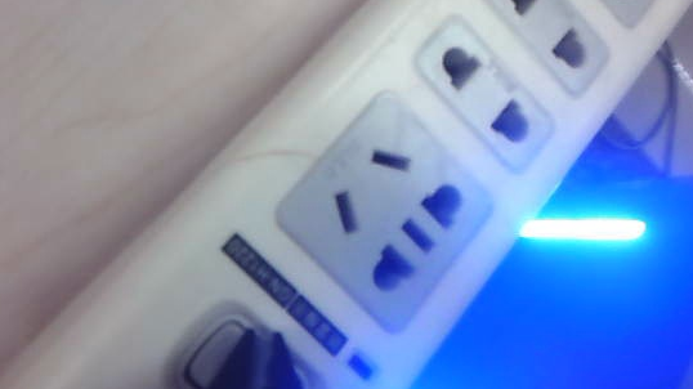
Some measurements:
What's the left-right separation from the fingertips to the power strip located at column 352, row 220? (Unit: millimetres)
right 15 mm
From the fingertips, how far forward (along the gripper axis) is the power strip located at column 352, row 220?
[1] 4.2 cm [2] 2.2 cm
[2] 2.2 cm
